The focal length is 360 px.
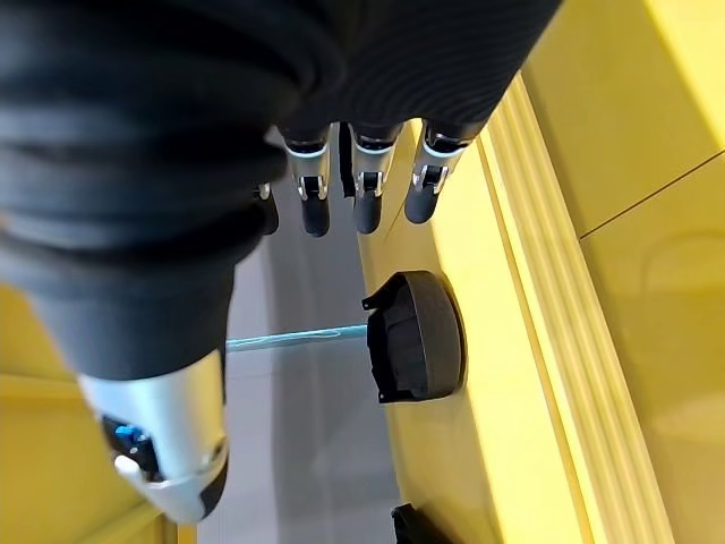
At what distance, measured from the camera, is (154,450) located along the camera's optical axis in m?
0.073

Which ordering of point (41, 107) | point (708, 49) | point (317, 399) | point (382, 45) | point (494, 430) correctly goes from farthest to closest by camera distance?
1. point (317, 399)
2. point (494, 430)
3. point (708, 49)
4. point (382, 45)
5. point (41, 107)

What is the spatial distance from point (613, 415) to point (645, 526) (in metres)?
0.068

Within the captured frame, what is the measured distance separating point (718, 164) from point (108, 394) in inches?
13.28

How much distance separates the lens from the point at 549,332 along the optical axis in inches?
9.81

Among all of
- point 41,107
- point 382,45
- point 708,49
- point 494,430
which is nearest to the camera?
point 41,107

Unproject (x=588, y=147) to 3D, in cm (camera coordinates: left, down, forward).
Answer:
(-21.1, -12.3, 31.1)

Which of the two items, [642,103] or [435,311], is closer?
[642,103]

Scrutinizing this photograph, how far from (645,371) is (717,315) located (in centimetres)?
6.3

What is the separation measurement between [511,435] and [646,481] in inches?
3.54

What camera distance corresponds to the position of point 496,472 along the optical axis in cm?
32.9

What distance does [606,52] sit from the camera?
0.960 ft

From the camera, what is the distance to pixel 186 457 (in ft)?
0.251

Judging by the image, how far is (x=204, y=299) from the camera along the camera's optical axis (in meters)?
0.060

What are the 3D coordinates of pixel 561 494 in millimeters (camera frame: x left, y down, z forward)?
(-148, 141, 246)

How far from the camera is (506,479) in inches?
12.38

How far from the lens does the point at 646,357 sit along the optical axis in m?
0.267

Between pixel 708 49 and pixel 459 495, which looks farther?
pixel 459 495

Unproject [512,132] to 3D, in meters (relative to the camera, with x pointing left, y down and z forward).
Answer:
(-0.132, -0.124, 0.283)

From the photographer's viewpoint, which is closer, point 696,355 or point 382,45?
point 382,45

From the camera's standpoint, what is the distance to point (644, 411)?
267 mm

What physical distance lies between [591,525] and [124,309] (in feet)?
0.976

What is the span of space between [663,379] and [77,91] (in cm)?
34.7
